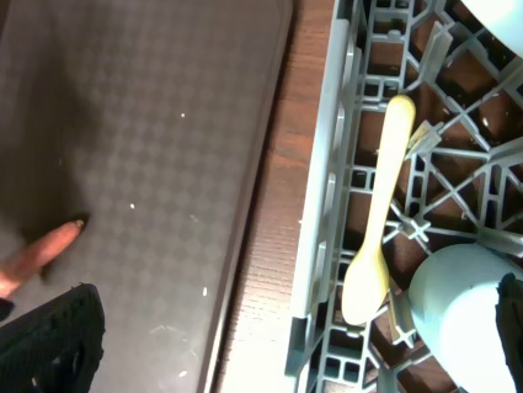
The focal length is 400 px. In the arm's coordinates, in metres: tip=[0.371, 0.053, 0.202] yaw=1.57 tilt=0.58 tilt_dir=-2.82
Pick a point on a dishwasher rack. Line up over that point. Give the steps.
Dishwasher rack: at (384, 14)
Where the gripper would land: (348, 251)
Error right in the image: about 0.029 m
Error up in the image: about 0.172 m
Image right, in the arm's axes = (cos(yaw), sin(yaw)) = (cos(1.57), sin(1.57)) = (0.001, 1.000)
Image up, in the arm's axes = (-sin(yaw), cos(yaw)) = (-1.000, 0.001)
Move = error right * image right + error up * image up = 0.029 * (0.001, 1.000) + 0.172 * (-1.000, 0.001) = (-0.172, 0.029) m
Goal = tip + move = (0.371, 0.053) + (-0.172, 0.029) = (0.199, 0.082) m
Length of the move = sqrt((-0.172)^2 + 0.029^2) = 0.174 m
Lined up to begin with (within 0.02 m)? 0.174 >= 0.02, so no
